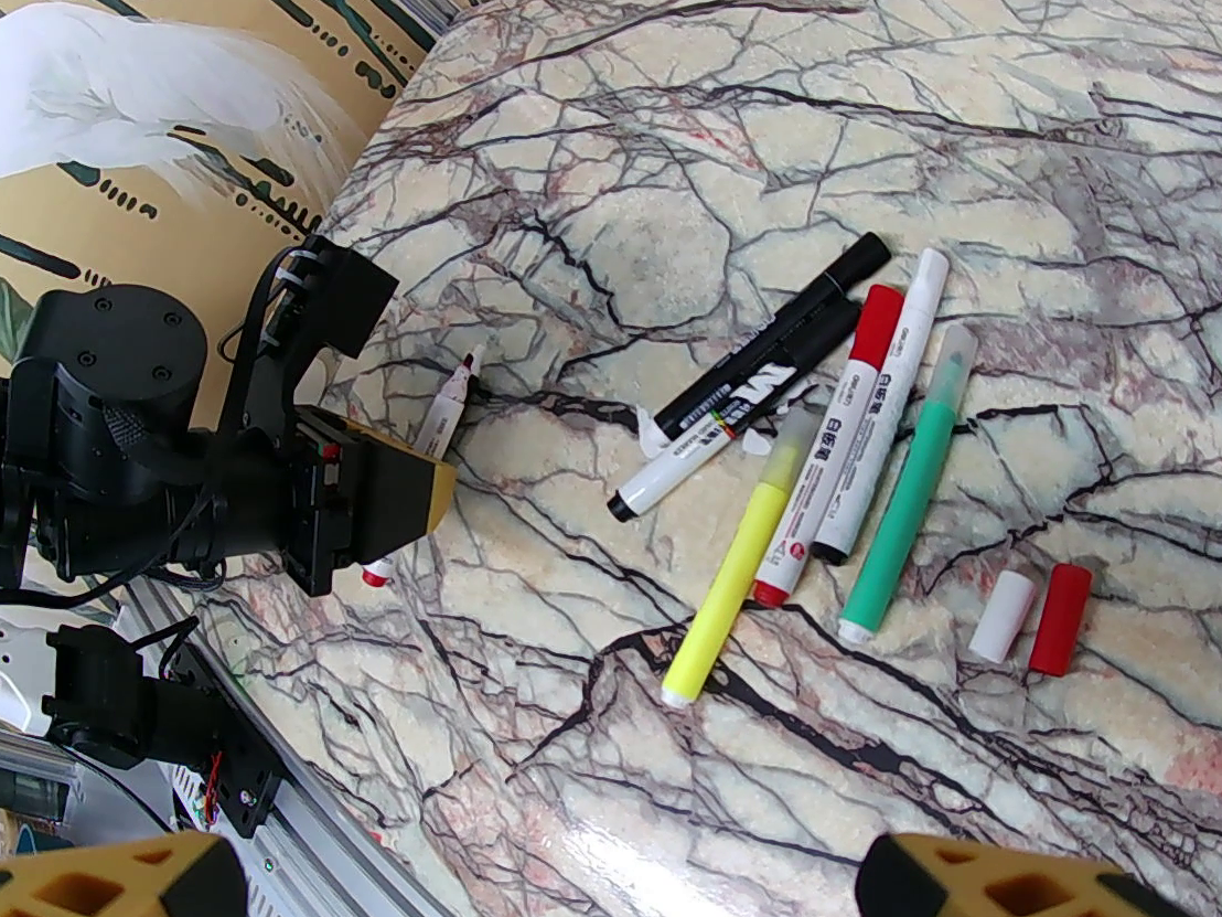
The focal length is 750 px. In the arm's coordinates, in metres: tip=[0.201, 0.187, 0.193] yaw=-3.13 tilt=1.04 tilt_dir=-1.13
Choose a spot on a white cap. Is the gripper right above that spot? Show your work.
White cap: at (1011, 596)
Where the gripper would land: (872, 781)
Error right in the picture: about 0.061 m
Error up in the picture: about 0.057 m
Picture right, in the arm's axes = (cos(yaw), sin(yaw)) = (cos(-3.13), sin(-3.13)) = (-1.000, -0.012)
Picture up, in the arm's axes = (-sin(yaw), cos(yaw)) = (0.012, -1.000)
Move = error right * picture right + error up * picture up = 0.061 * (-1.000, -0.012) + 0.057 * (0.012, -1.000) = (-0.060, -0.058) m
Target = tip + move = (0.201, 0.187) + (-0.060, -0.058) = (0.141, 0.129) m
Length of the move = sqrt((-0.060)^2 + (-0.058)^2) = 0.083 m
Lined up (within 0.02 m)? 0.083 >= 0.02, so no
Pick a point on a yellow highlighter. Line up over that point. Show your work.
Yellow highlighter: at (713, 624)
Where the gripper would land: (872, 781)
Error right in the picture: about -0.058 m
Error up in the picture: about 0.071 m
Picture right, in the arm's axes = (cos(yaw), sin(yaw)) = (cos(-3.13), sin(-3.13)) = (-1.000, -0.012)
Picture up, in the arm's axes = (-sin(yaw), cos(yaw)) = (0.012, -1.000)
Move = error right * picture right + error up * picture up = -0.058 * (-1.000, -0.012) + 0.071 * (0.012, -1.000) = (0.059, -0.070) m
Target = tip + move = (0.201, 0.187) + (0.059, -0.070) = (0.260, 0.117) m
Length of the move = sqrt(0.059^2 + (-0.070)^2) = 0.092 m
Lined up before the move (within 0.02 m)? 0.092 >= 0.02, so no
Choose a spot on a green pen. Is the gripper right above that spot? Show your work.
Green pen: at (923, 462)
Where the gripper would land: (872, 781)
Error right in the picture: about 0.036 m
Error up in the picture: about 0.117 m
Picture right, in the arm's axes = (cos(yaw), sin(yaw)) = (cos(-3.13), sin(-3.13)) = (-1.000, -0.012)
Picture up, in the arm's axes = (-sin(yaw), cos(yaw)) = (0.012, -1.000)
Move = error right * picture right + error up * picture up = 0.036 * (-1.000, -0.012) + 0.117 * (0.012, -1.000) = (-0.035, -0.117) m
Target = tip + move = (0.201, 0.187) + (-0.035, -0.117) = (0.166, 0.070) m
Length of the move = sqrt((-0.035)^2 + (-0.117)^2) = 0.122 m
Lined up (within 0.02 m)? 0.122 >= 0.02, so no
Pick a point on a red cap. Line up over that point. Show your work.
Red cap: at (885, 302)
Where the gripper would land: (872, 781)
Error right in the picture: about 0.036 m
Error up in the picture: about 0.191 m
Picture right, in the arm's axes = (cos(yaw), sin(yaw)) = (cos(-3.13), sin(-3.13)) = (-1.000, -0.012)
Picture up, in the arm's axes = (-sin(yaw), cos(yaw)) = (0.012, -1.000)
Move = error right * picture right + error up * picture up = 0.036 * (-1.000, -0.012) + 0.191 * (0.012, -1.000) = (-0.034, -0.191) m
Target = tip + move = (0.201, 0.187) + (-0.034, -0.191) = (0.167, -0.004) m
Length of the move = sqrt((-0.034)^2 + (-0.191)^2) = 0.194 m
Lined up before the move (within 0.02 m)? 0.194 >= 0.02, so no
